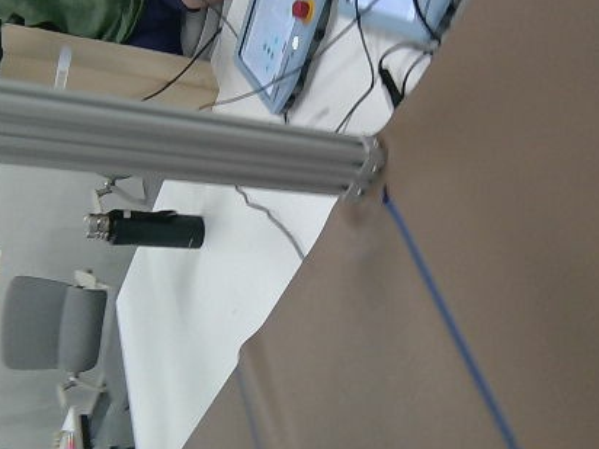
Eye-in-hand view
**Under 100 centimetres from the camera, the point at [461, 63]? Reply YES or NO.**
YES

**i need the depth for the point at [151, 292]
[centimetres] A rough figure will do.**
163 centimetres

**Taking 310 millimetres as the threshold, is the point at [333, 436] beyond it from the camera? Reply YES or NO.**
YES

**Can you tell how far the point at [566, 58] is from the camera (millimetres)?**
491 millimetres

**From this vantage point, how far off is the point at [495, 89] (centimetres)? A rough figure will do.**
55 centimetres

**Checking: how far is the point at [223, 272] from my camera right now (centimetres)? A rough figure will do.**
128 centimetres

